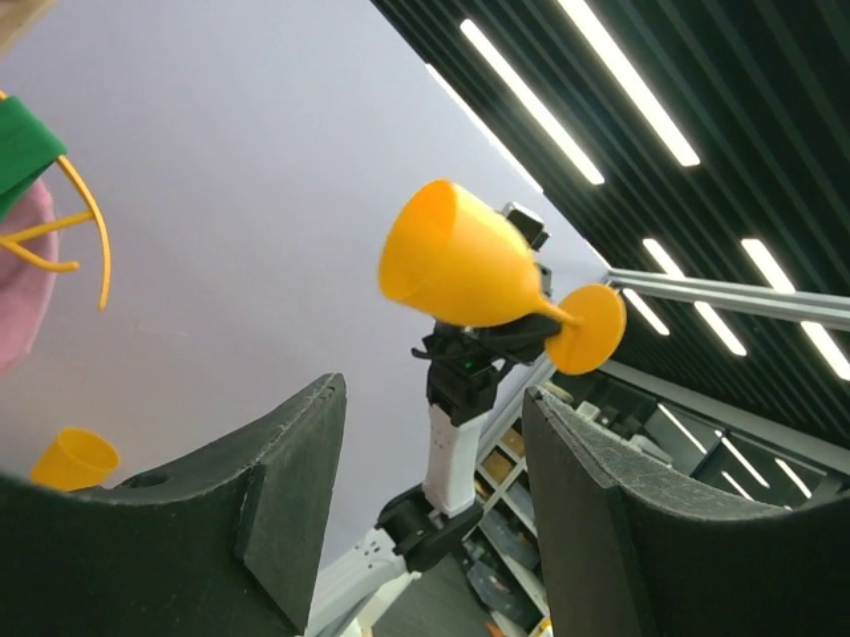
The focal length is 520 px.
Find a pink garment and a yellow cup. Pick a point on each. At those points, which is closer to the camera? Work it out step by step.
Pink garment: pixel (24, 284), depth ≈ 38.1 cm
Yellow cup: pixel (77, 461), depth ≈ 65.8 cm
Comparison: 38.1 < 65.8
Closer: pink garment
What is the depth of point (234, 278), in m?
0.832
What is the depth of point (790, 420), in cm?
409.0
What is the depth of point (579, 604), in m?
0.087
